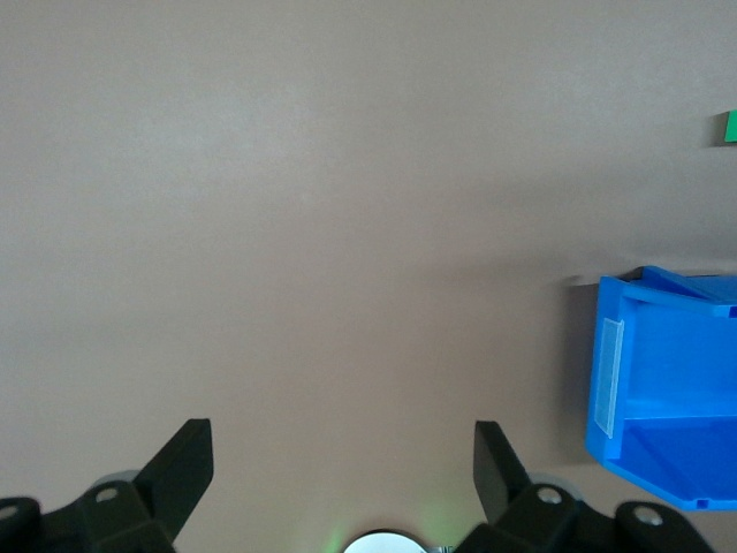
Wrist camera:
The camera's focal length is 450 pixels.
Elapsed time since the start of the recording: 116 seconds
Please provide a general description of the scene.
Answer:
The photo shows a plain, pale surface that is mostly empty, with a blue plastic bin at the right and a small part of a green object at the right edge above it. Two black gripper fingers extend into view from the bottom, with a round, bright white object partly visible between them.
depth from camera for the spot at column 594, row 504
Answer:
65.9 cm
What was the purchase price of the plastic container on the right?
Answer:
The price of the container cannot be determined from the photo.
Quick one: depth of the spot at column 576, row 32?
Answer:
52.5 cm
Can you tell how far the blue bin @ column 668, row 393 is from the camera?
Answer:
62.7 cm
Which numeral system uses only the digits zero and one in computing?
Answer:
The binary system
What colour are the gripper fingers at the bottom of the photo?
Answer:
The gripper fingers are black.
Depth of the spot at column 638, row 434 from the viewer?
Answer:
62.0 cm
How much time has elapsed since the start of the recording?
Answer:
116 seconds
